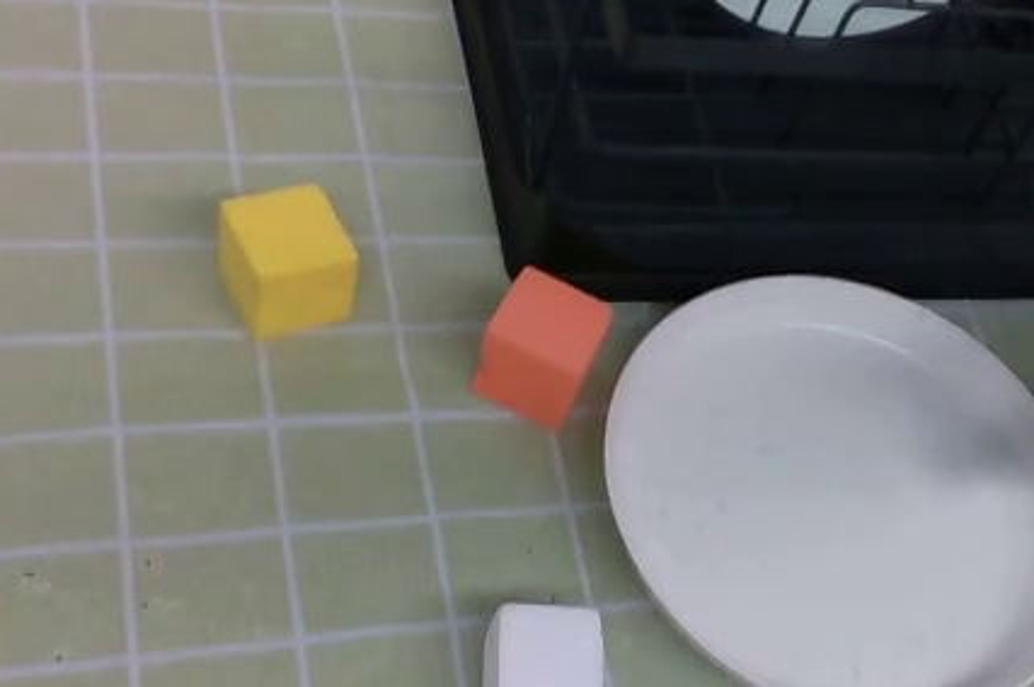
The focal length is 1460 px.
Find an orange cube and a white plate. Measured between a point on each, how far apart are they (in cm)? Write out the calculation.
Orange cube: pixel (546, 332), depth: about 53.0 cm
White plate: pixel (836, 511), depth: about 57.2 cm
Difference across the image: about 12.8 cm
Depth difference = 57.2 - 53.0 = 4.2 cm
Total distance = sqrt(difference across the image^2 + depth difference^2) = sqrt(12.8^2 + 4.2^2) = 13.5 cm
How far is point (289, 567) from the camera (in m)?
0.50
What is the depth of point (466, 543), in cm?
52.0
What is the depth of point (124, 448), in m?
0.51
